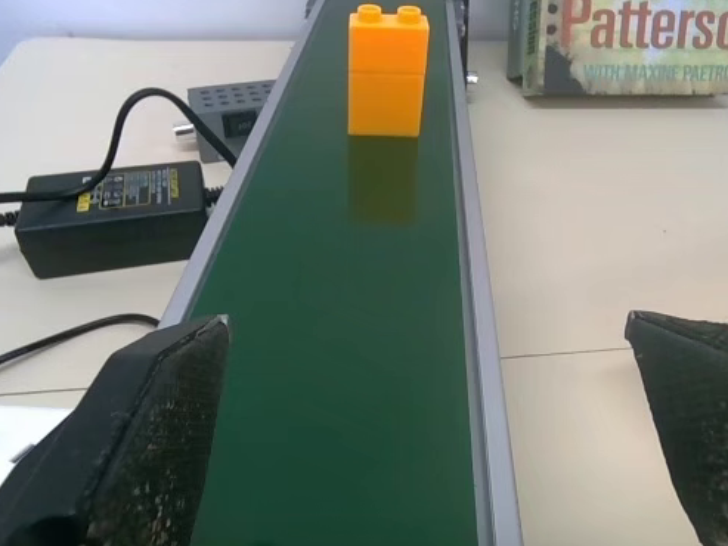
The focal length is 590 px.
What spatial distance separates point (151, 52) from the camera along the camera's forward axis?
0.524 metres

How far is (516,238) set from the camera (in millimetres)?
321

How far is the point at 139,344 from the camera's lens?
0.083 metres

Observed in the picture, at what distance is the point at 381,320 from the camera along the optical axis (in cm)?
16.8

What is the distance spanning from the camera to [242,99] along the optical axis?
37.7 centimetres

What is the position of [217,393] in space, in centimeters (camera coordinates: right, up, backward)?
(-2.4, -2.0, -9.6)

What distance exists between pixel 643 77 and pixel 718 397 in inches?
17.12

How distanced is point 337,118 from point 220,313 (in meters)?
0.134

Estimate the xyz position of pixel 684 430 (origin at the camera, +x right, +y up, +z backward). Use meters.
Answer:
(0.047, -0.023, -0.083)

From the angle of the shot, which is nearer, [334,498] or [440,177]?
[334,498]

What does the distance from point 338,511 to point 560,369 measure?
153mm

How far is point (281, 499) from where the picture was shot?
125mm

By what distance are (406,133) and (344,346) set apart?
0.128 meters

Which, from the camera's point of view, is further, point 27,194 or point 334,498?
point 27,194

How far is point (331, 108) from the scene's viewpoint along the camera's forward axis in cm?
27.8

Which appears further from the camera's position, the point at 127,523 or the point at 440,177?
the point at 440,177

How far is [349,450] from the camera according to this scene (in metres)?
0.135

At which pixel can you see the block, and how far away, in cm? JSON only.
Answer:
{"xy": [386, 70], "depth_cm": 23.7}
